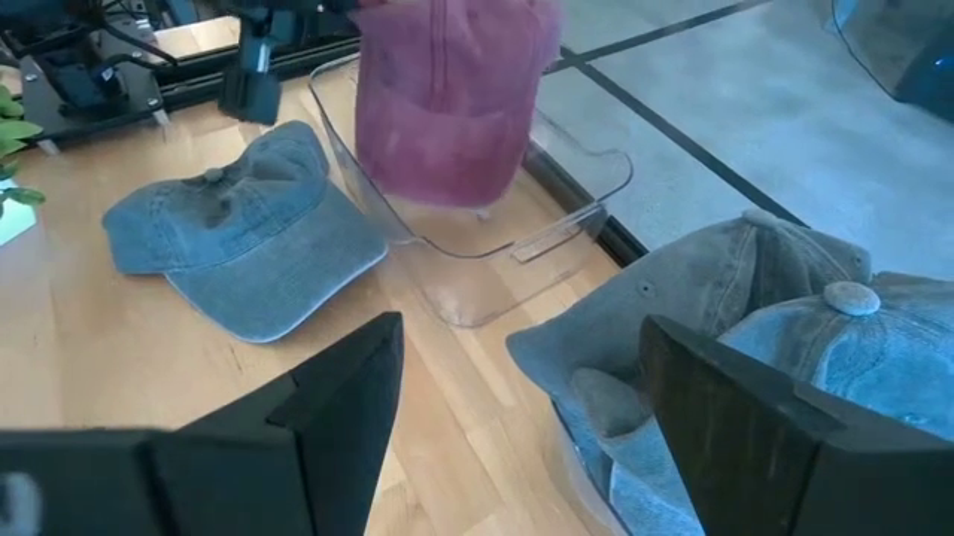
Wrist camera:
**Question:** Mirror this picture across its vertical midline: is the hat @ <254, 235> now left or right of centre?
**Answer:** right

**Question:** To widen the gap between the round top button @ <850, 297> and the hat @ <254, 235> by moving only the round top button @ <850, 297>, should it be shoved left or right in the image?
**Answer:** right

